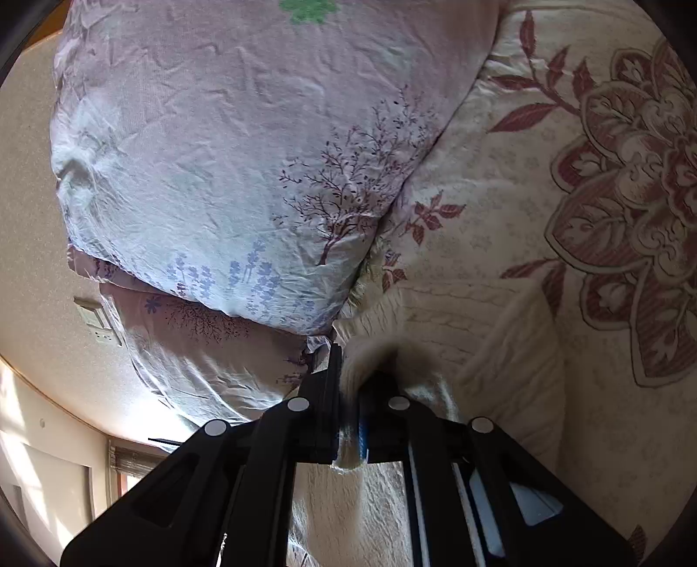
- camera-to-spot at (130, 292) distance: 267mm.
- camera-to-spot at (536, 230) distance: 92mm.
- camera-to-spot at (521, 147) distance: 96mm.
- camera-to-spot at (187, 261) distance: 183mm.
- camera-to-spot at (550, 163) distance: 83mm.
- camera-to-spot at (136, 213) distance: 144mm.
- the spot at (194, 319) camera depth: 287mm.
